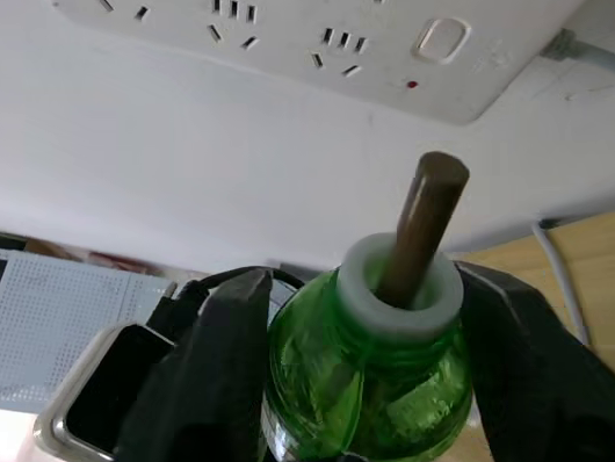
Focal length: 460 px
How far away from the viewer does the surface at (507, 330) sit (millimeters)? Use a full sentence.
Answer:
The image puts the surface at (507, 330) at a depth of 72 millimeters.
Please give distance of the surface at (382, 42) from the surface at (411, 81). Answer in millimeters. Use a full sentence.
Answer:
The distance from the surface at (382, 42) to the surface at (411, 81) is 24 millimeters.
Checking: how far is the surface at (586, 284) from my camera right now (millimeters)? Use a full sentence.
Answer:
The camera sees the surface at (586, 284) at a depth of 372 millimeters.
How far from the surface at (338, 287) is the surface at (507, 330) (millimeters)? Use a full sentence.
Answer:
Measured point to point, the surface at (507, 330) and the surface at (338, 287) are 29 millimeters apart.
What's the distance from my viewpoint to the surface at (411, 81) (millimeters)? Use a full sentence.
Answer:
From where the picture was taken, the surface at (411, 81) is about 180 millimeters away.
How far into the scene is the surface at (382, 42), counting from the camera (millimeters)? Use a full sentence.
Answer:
The range from the camera to the surface at (382, 42) is 163 millimeters.
